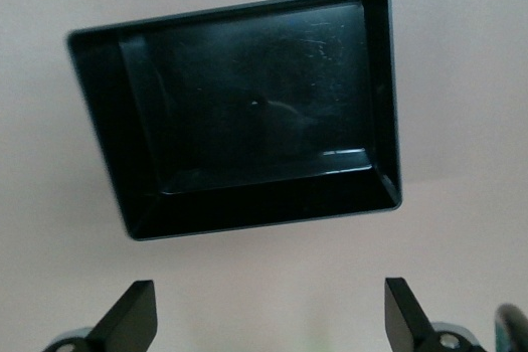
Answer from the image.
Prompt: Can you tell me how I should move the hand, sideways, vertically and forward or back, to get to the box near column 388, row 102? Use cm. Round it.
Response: 11 cm right, 7 cm up and 27 cm forward

